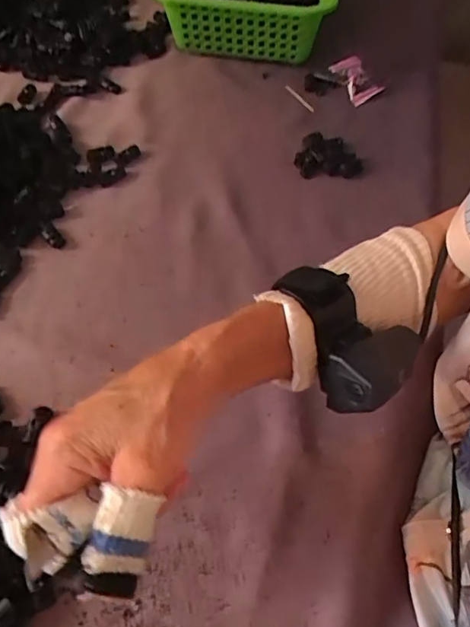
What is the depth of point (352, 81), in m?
0.619
